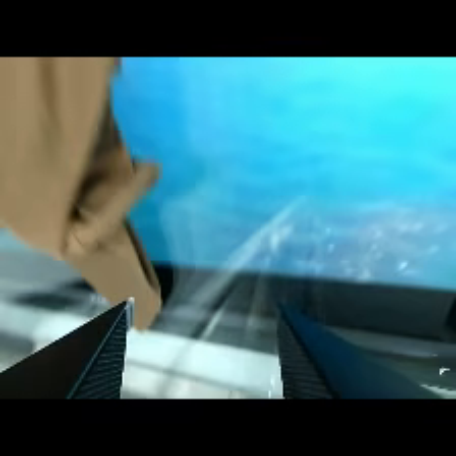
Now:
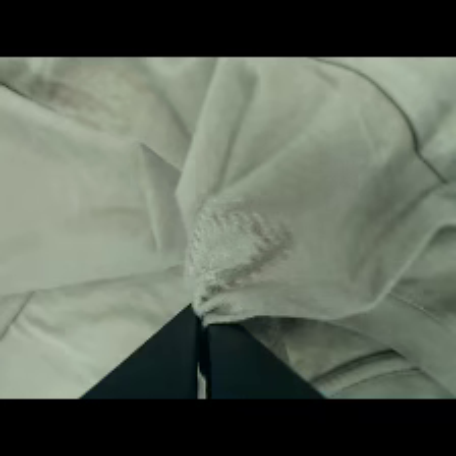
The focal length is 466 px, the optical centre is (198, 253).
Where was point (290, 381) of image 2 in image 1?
on the gripper
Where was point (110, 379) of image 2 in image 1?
on the gripper
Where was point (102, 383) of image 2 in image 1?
on the gripper
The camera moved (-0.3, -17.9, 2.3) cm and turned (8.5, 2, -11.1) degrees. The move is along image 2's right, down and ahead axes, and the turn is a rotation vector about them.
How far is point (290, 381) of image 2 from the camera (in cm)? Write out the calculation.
Same point in image 1: it moves with the camera, so can't triangulate
Estimated depth ≈ 12.8 cm
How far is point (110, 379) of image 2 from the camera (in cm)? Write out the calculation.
Same point in image 1: it moves with the camera, so can't triangulate
Estimated depth ≈ 12.8 cm
